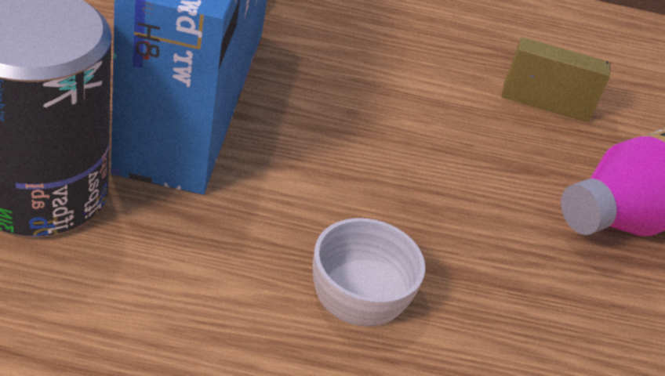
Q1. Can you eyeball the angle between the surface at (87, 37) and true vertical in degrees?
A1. 90 deg

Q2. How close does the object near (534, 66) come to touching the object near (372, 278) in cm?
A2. 18.9 cm

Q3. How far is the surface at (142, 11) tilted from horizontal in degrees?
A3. 90 deg

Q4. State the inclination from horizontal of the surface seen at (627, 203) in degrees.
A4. 60 deg

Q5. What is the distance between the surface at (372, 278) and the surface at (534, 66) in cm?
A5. 21.5 cm

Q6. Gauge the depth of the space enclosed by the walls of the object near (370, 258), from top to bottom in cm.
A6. 2.2 cm

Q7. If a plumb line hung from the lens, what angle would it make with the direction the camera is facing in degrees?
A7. 48 deg

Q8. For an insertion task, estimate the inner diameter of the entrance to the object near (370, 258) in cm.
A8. 5.3 cm

